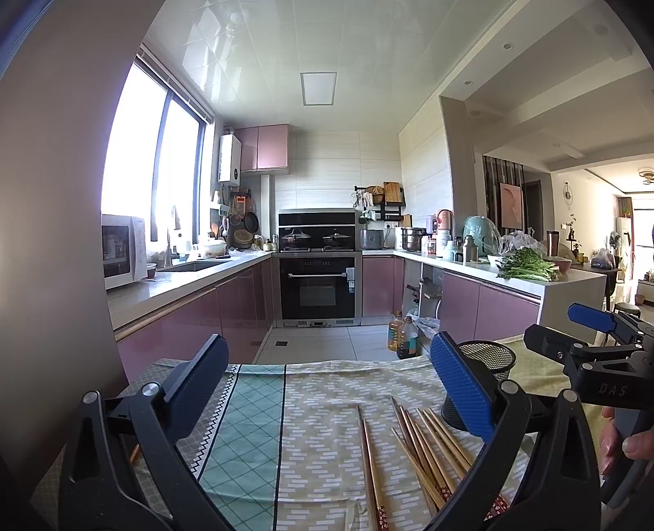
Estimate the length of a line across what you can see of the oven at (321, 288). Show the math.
True span ≈ 86.7 cm
Endpoints: (275, 289), (361, 288)
Span in pixels = √((361 - 275)² + (289 - 288)²) = 86 px
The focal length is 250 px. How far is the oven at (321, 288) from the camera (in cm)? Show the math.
Depth = focal length · true span / span in pixels = 250 · 86.7 / 86 = 252.0 cm
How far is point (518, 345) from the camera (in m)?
0.410
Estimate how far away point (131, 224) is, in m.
0.680
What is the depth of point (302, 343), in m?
2.177
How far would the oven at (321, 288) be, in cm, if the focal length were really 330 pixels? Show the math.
Depth = focal length · true span / span in pixels = 330 · 86.7 / 86 = 332.7 cm
